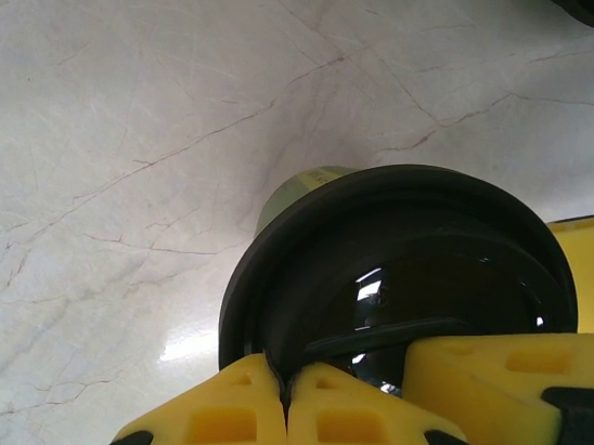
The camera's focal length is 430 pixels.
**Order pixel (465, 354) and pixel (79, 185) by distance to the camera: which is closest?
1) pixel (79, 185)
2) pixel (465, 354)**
2

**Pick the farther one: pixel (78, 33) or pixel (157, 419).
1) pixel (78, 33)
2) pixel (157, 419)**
1

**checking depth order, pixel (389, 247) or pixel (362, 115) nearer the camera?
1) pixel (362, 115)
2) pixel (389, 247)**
2

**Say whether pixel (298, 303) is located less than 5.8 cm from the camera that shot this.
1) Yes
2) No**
2

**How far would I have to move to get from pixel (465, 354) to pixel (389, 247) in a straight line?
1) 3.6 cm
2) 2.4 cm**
2

